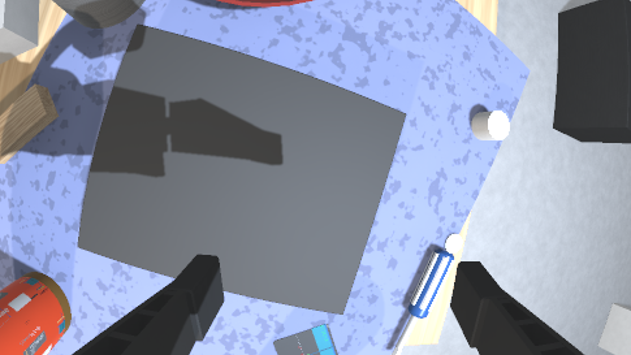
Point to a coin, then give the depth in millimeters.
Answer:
(453, 243), 313 millimeters

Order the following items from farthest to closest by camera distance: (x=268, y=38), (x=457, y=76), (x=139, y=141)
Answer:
1. (x=457, y=76)
2. (x=268, y=38)
3. (x=139, y=141)

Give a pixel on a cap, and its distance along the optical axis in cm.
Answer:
[491, 125], 28.5 cm

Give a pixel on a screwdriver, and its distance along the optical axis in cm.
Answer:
(426, 293), 29.1 cm

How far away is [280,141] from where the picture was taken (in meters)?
0.232

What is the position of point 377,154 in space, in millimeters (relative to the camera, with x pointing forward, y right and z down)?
(247, 46, -17)

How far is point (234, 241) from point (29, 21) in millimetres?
263

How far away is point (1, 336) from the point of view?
142mm

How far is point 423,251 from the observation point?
308mm

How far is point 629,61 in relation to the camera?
102.6 cm

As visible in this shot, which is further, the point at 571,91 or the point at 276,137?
the point at 571,91

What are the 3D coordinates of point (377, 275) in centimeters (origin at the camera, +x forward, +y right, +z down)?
(30.0, 5.6, 8.9)

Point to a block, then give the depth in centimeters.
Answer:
[18,124], 20.3 centimeters

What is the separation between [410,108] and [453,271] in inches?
6.64

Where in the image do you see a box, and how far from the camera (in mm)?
[237, 170], 227 mm

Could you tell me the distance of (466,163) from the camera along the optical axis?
312 mm

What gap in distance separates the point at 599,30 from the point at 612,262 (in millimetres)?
1650

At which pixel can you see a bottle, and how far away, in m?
(9, 343), 0.145 m

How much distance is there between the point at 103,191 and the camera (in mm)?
207

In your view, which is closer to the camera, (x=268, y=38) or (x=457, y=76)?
(x=268, y=38)

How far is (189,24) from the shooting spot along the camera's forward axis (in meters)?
0.249

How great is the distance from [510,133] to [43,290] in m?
1.703

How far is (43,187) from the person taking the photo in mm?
231
